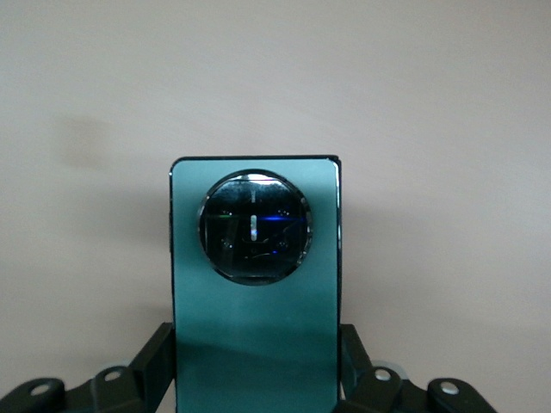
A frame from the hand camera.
<question>How far does the camera sit from the point at (474, 81)? Answer in centimetres. Format: JSON</question>
<answer>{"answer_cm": 20}</answer>
<question>I want to know how far the point at (46, 253) is from the point at (186, 385). Answer in centimetres. Format: JSON</question>
<answer>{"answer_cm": 13}</answer>
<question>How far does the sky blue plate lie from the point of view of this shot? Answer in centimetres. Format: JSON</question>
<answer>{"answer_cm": null}</answer>
<question>Give a pixel on a dark green phone, and its distance along the optical axis in centimetres. Format: JSON</question>
<answer>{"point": [253, 292], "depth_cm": 13}</answer>
